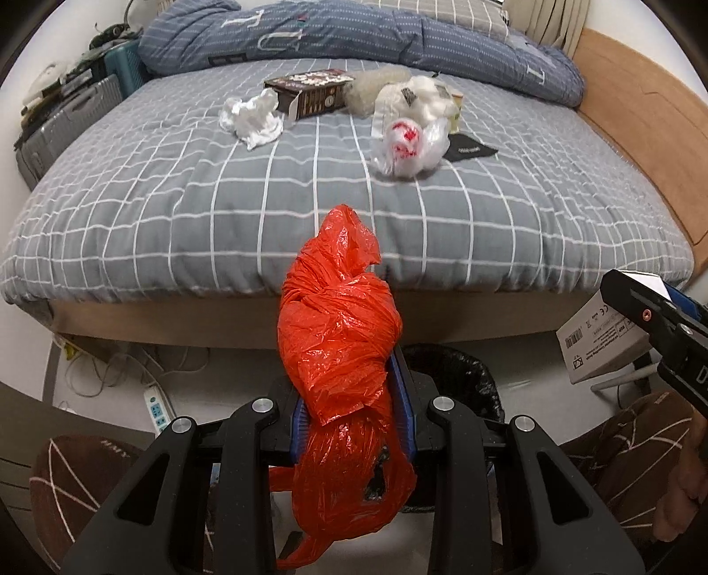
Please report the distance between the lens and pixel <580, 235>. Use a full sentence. Along the camera's viewing axis, pixel <580, 235> is 25.6 centimeters out.
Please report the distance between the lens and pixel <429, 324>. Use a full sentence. Along the camera's viewing axis, pixel <429, 324> is 37.4 centimeters out.
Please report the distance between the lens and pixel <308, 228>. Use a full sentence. Along the camera's viewing axis, pixel <308, 228> is 22.1 centimeters out.
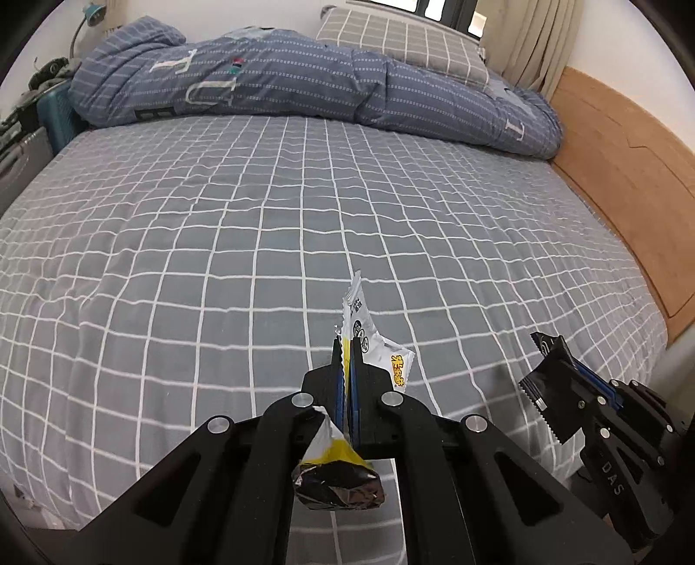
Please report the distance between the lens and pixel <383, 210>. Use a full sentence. Along the camera's viewing axis, pixel <383, 210> is 36.8 centimeters out.
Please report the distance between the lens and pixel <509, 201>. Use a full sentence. Along the camera's viewing axis, pixel <509, 201> is 51.6 centimeters out.
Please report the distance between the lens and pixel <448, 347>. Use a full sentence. Along the camera's viewing axis, pixel <448, 347> is 24.0 centimeters out.
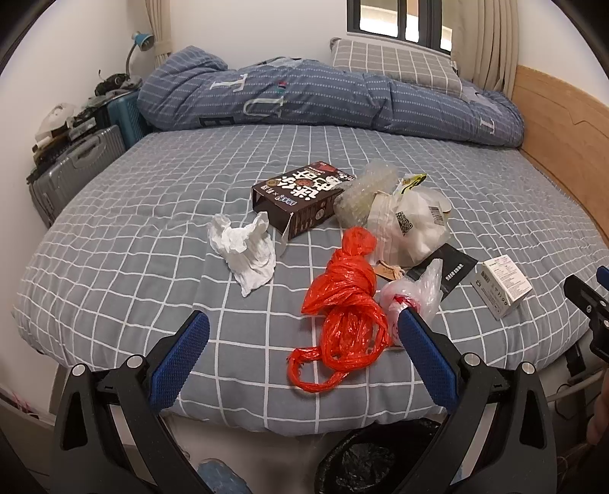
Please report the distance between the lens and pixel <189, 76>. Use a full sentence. Along the camera's viewing axis, pixel <189, 76> is 71.1 centimeters out.
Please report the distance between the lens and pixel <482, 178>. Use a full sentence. Along the camera's viewing axis, pixel <482, 178> is 52.7 centimeters out.
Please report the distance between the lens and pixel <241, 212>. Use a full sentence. Along the camera's viewing axis, pixel <241, 212> is 36.1 centimeters out.
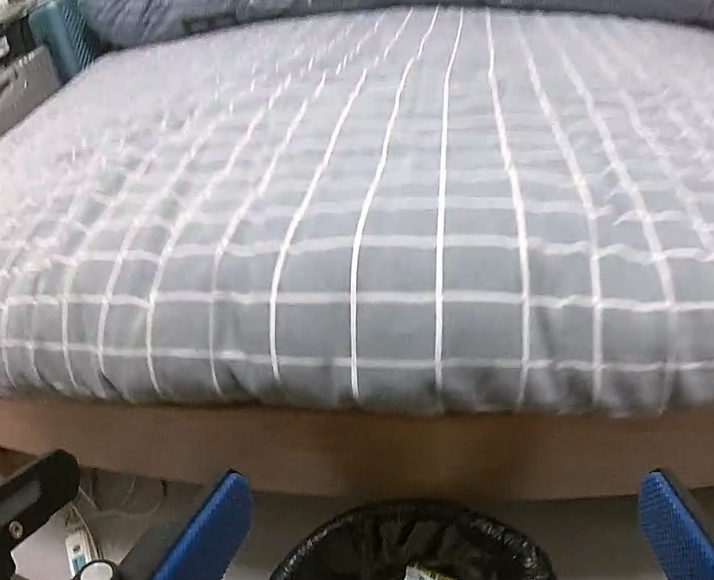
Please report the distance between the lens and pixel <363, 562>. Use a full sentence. Along the camera's viewing axis, pixel <363, 562> is 47.0 centimeters out.
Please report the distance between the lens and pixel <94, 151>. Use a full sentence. Along the camera's viewing axis, pixel <94, 151> is 53.6 centimeters out.
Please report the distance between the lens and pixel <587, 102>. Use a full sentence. Along the camera's viewing axis, pixel <587, 102> is 42.8 centimeters out.
